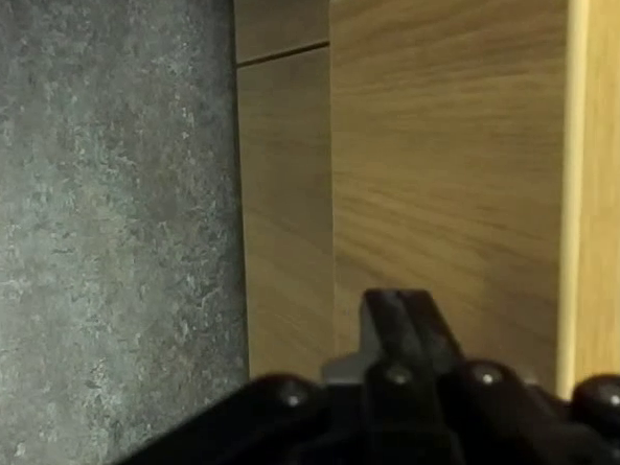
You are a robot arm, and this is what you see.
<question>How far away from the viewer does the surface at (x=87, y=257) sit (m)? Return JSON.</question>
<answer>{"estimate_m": 0.986}</answer>
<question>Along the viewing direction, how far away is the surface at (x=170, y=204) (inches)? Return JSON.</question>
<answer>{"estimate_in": 39.9}</answer>
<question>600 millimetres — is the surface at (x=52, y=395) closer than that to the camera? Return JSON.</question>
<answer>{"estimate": false}</answer>
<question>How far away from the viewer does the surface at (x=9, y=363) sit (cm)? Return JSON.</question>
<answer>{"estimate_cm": 97.2}</answer>
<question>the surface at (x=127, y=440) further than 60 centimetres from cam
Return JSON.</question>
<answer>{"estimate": true}</answer>
